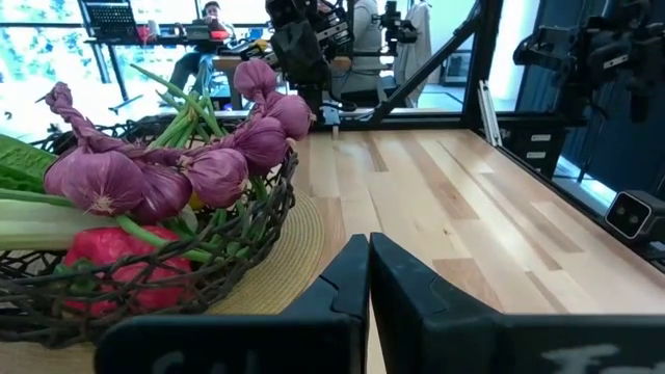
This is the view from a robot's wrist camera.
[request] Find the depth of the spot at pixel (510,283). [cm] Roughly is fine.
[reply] Close to 33 cm.
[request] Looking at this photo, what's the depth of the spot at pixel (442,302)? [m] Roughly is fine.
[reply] 0.06 m from the camera.
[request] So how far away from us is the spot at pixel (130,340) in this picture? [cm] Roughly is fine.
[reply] 4 cm.
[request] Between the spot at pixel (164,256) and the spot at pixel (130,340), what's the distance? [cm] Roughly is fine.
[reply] approx 20 cm
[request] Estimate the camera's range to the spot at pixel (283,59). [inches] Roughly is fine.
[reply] Roughly 20 in from the viewpoint.
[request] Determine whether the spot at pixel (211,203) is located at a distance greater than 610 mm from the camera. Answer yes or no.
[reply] no
